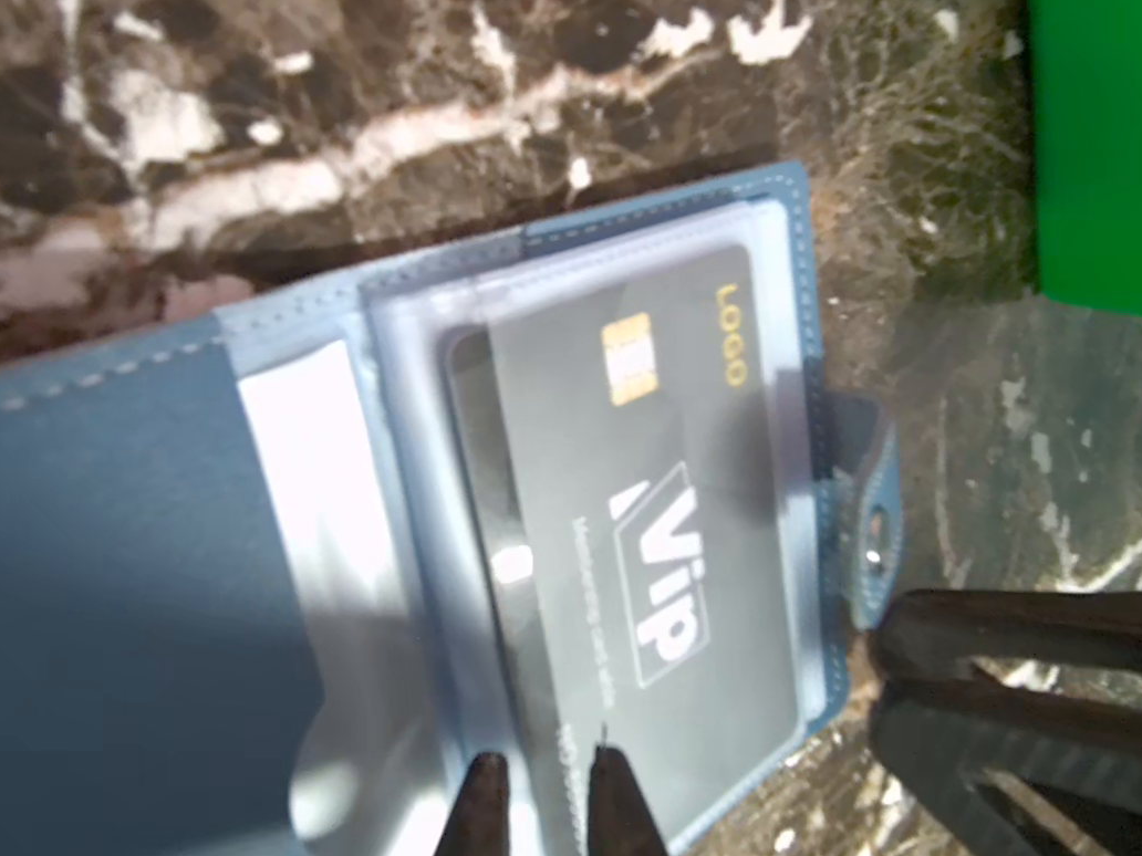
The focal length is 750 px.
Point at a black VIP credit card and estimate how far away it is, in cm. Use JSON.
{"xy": [611, 404], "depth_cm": 10.5}
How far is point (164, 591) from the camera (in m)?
0.08
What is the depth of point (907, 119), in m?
0.15
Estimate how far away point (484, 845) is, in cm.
7.6
